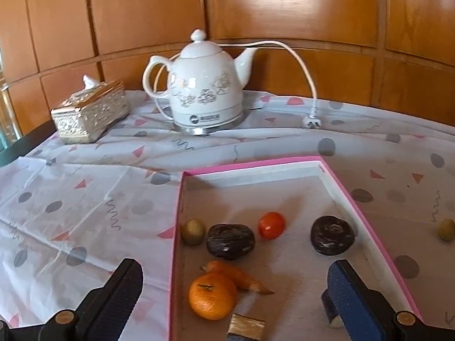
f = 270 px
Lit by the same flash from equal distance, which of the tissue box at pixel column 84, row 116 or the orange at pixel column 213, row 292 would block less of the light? The orange.
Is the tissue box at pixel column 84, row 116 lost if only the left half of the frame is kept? No.
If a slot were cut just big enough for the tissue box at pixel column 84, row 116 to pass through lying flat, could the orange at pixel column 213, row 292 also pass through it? Yes.
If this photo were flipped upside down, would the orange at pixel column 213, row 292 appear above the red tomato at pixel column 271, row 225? Yes.
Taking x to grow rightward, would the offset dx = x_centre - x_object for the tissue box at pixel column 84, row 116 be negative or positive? Positive.
